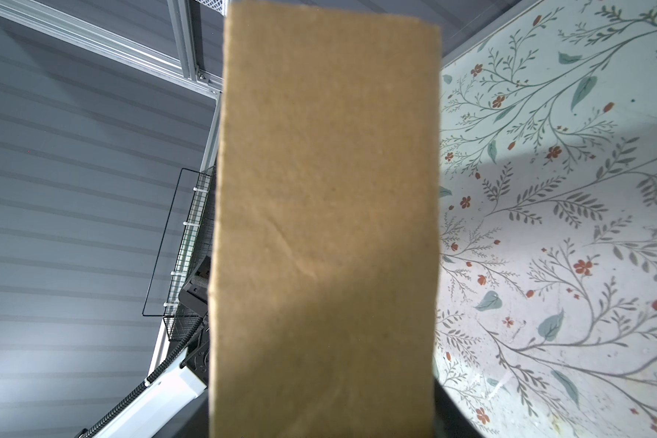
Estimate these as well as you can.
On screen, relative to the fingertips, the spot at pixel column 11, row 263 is higher.
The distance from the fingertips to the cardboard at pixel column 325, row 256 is 5.8 cm.
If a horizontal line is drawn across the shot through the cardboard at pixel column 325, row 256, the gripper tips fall below it.
